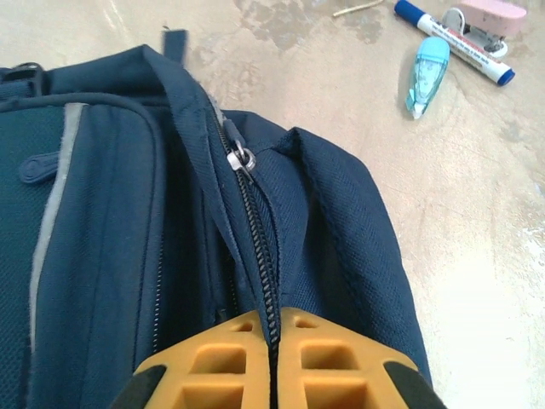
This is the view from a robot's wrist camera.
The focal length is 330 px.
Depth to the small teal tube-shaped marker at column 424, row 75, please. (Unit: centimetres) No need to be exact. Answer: 27
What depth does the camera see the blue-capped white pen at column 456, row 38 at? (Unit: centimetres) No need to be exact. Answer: 30
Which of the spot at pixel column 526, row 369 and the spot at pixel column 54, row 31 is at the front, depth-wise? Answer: spot at pixel column 526, row 369
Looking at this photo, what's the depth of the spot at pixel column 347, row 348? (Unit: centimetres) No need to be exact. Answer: 7
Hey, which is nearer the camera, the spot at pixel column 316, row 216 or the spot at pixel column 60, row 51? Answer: spot at pixel column 316, row 216
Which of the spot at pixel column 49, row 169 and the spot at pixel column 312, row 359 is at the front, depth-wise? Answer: spot at pixel column 312, row 359
